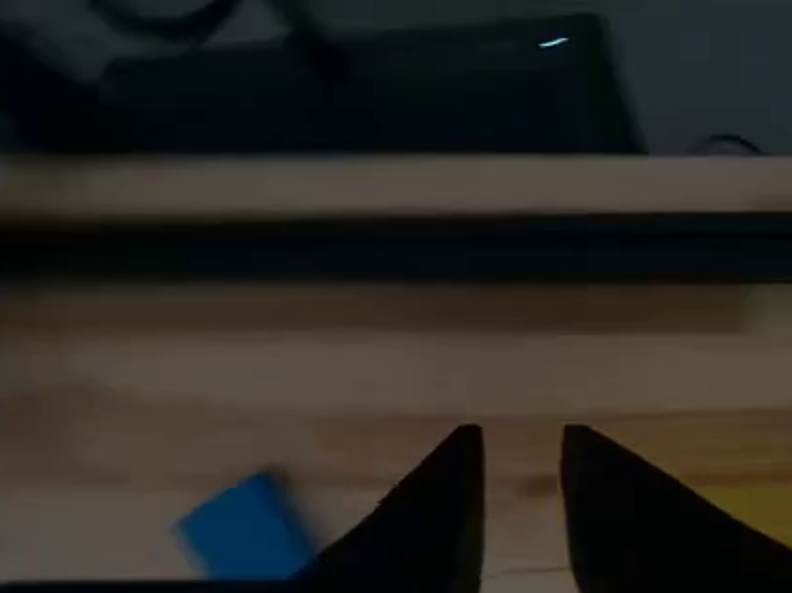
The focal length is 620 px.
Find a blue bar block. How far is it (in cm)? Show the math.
Pixel: (243, 532)
Opposite edges: (202, 563), (294, 513)
Apparent span = √((294 − 202)² + (563 − 513)²) = 105 px
True span ≈ 3.0 cm
Depth = focal length × true span ÷ apparent span = 620 × 3.0 ÷ 105 = 17.7 cm
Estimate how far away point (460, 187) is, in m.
0.181
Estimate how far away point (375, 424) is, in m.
0.197
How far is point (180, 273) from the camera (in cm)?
19.0
